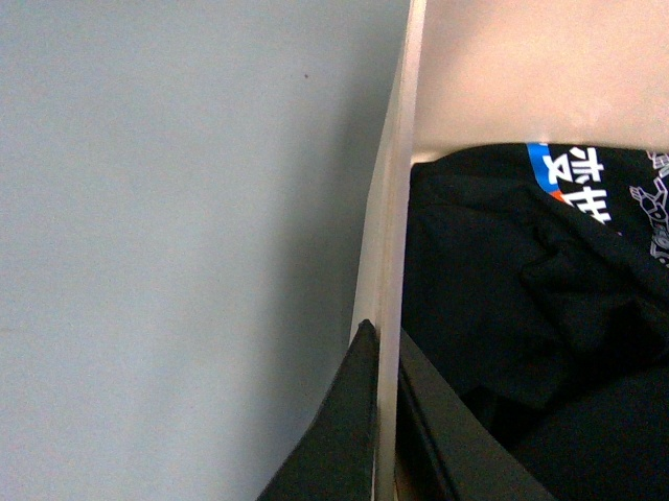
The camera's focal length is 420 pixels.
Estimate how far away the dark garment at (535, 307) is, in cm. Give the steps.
True size ≈ 15.1 cm
Endpoints: (535, 166), (535, 426)
Size in the image = 426 - 166 = 260 px
Depth = focal length × true size / size in the image = 420 × 15.1 / 260 = 24.4 cm
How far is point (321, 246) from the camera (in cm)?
28.6
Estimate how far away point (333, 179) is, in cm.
29.5
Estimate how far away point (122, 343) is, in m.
0.274
